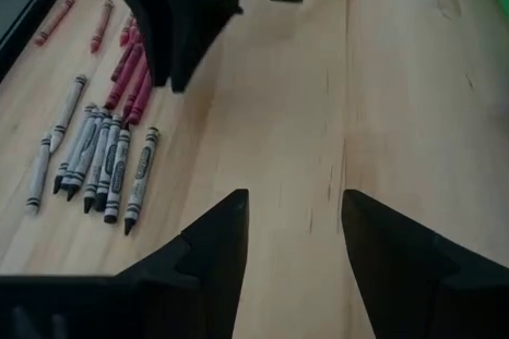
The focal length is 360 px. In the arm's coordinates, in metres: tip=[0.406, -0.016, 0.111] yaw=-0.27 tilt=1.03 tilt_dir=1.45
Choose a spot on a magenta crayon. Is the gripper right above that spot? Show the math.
Magenta crayon: at (130, 65)
Spot straight below the gripper: (337, 301)
Offset right in the picture ≈ -0.173 m
Offset up in the picture ≈ 0.225 m
Picture right, in the arm's axes = (cos(yaw), sin(yaw)) = (cos(-0.27), sin(-0.27)) = (0.964, -0.267)
Picture up, in the arm's axes = (-sin(yaw), cos(yaw)) = (0.267, 0.964)
Move = offset right * picture right + offset up * picture up = -0.173 * (0.964, -0.267) + 0.225 * (0.267, 0.964) = (-0.107, 0.263) m
Goal = tip + move = (0.406, -0.016) + (-0.107, 0.263) = (0.299, 0.247) m
Length of the move = sqrt((-0.107)^2 + 0.263^2) = 0.284 m
Lined up (within 0.02 m)? 0.284 >= 0.02, so no
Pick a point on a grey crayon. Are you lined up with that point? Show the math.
Grey crayon: at (79, 82)
Spot straight below the gripper: (337, 301)
Offset right in the picture ≈ -0.229 m
Offset up in the picture ≈ 0.216 m
Picture right, in the arm's axes = (cos(yaw), sin(yaw)) = (cos(-0.27), sin(-0.27)) = (0.964, -0.267)
Picture up, in the arm's axes = (-sin(yaw), cos(yaw)) = (0.267, 0.964)
Move = offset right * picture right + offset up * picture up = -0.229 * (0.964, -0.267) + 0.216 * (0.267, 0.964) = (-0.163, 0.269) m
Goal = tip + move = (0.406, -0.016) + (-0.163, 0.269) = (0.243, 0.253) m
Length of the move = sqrt((-0.163)^2 + 0.269^2) = 0.315 m
Lined up (within 0.02 m)? 0.315 >= 0.02, so no
